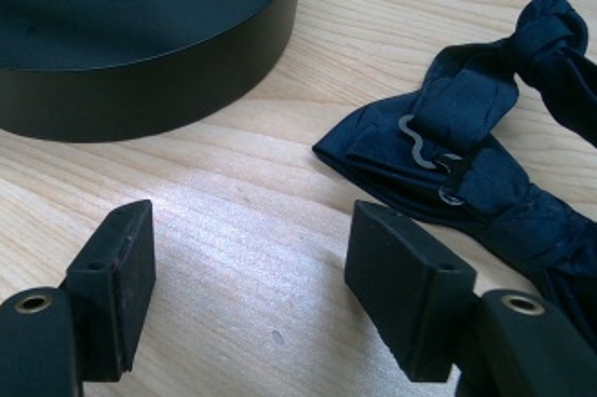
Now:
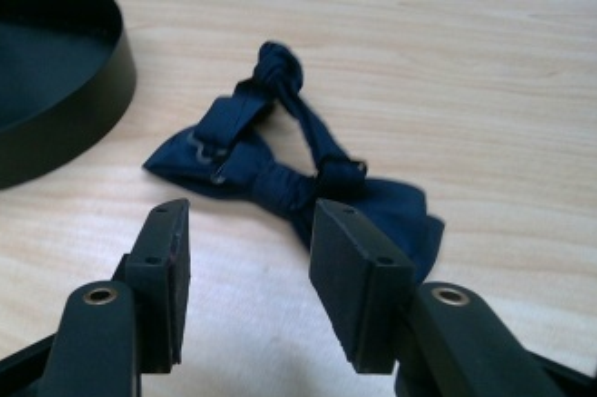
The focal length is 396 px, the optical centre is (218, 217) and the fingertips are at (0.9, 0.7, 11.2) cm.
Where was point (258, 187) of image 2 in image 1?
[504, 223]
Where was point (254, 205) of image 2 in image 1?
[474, 239]
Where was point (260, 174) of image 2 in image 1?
[517, 207]
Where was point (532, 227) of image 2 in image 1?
out of view
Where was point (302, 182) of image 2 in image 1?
[591, 234]
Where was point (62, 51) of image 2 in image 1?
out of view
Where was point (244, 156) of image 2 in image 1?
[494, 172]
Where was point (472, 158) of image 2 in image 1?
out of view
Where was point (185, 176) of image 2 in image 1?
[387, 179]
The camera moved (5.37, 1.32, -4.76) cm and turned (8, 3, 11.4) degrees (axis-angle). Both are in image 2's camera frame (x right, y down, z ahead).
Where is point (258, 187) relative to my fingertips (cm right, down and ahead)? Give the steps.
Same point in image 1: (504, 223)
Lens distortion: small
With the camera's turn undone = (504, 223) rotated by (-8, -3, -11.4) degrees = (475, 224)
Shift in x = 475 - 258 = 217 px
Pixels from centre = 475 - 218 = 257 px
Depth = (focal length · move right - pixels from centre · move ahead) / shift = (396 · 5.37 - 257 · (-4.76)) / 217 = (2126.52 - (-1223.32)) / 217 = 3349.84 / 217 = 15.4 cm
Right of the camera = (x - centre x) · depth / focal length = (258 - 218) · 15.4 / 396 = 1.6 cm
Down from the camera = (y - centre y) · depth / focal length = (187 - 217) · 15.4 / 396 = -1.2 cm
From the fingertips = (right, down, depth) - fingertips = (1.6, -1.2, 15.4) - (0.9, 0.7, 11.2) = (0.7, -1.9, 4.2) cm
Between the fingers? no
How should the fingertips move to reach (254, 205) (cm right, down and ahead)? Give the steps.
Same point in image 1: (474, 239)
Lens distortion: small
With the camera's turn undone = (474, 239) rotated by (-8, -3, -11.4) degrees = (452, 245)
Shift in x = 452 - 254 = 198 px
Pixels from centre = 452 - 218 = 234 px
Depth = (focal length · move right - pixels from centre · move ahead) / shift = (396 · 5.37 - 234 · (-4.76)) / 198 = (2126.52 - (-1113.84)) / 198 = 3240.36 / 198 = 16.4 cm
Right of the camera = (x - centre x) · depth / focal length = (254 - 218) · 16.4 / 396 = 1.5 cm
Down from the camera = (y - centre y) · depth / focal length = (205 - 217) · 16.4 / 396 = -0.5 cm
From the fingertips = (right, down, depth) - fingertips = (1.5, -0.5, 16.4) - (0.9, 0.7, 11.2) = (0.6, -1.2, 5.2) cm
Between the fingers? no
